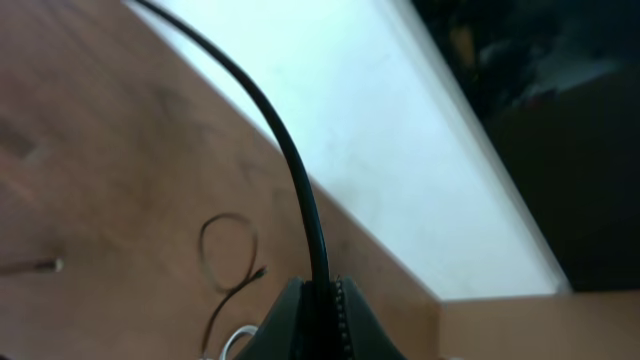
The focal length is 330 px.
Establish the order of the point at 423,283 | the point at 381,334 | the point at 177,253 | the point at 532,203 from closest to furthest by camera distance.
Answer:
the point at 381,334 → the point at 177,253 → the point at 532,203 → the point at 423,283

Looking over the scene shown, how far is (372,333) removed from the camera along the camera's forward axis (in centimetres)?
6.2

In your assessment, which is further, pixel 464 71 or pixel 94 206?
pixel 464 71

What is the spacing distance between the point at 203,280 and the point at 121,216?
0.16 m

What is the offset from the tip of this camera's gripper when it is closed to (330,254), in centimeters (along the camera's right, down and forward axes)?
(2.0, 14.4, 68.4)

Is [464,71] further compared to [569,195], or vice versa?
[569,195]

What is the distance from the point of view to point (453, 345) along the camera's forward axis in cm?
102.7

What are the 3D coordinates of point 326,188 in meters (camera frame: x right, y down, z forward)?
(0.010, 0.020, 0.814)

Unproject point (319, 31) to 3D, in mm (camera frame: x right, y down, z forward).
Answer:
(-5, -237, 516)

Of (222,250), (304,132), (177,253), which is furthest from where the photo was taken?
(304,132)

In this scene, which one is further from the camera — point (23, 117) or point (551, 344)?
point (551, 344)

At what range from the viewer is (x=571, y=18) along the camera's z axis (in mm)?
452

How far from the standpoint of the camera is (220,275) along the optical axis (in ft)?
1.82

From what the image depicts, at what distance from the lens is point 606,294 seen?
85.2 cm

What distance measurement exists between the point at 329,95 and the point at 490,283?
783mm

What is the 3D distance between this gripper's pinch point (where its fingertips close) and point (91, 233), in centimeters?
46.0

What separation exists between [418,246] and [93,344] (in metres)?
0.77

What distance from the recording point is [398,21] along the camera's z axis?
1.583 feet

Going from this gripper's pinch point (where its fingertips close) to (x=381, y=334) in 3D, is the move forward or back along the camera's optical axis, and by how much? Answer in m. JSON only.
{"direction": "back", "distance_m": 0.033}

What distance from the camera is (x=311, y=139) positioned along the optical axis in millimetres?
697

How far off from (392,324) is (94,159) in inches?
31.51

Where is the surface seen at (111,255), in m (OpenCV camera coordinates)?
(-0.291, 0.103, 0.444)

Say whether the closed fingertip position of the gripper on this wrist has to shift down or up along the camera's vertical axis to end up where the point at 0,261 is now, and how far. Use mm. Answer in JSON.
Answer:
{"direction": "down", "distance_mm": 58}

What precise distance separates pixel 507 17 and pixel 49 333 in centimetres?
72.7

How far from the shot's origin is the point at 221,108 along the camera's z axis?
65.3 centimetres

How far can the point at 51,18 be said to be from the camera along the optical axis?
1.529 ft

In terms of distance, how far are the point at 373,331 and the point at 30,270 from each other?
18.94 inches
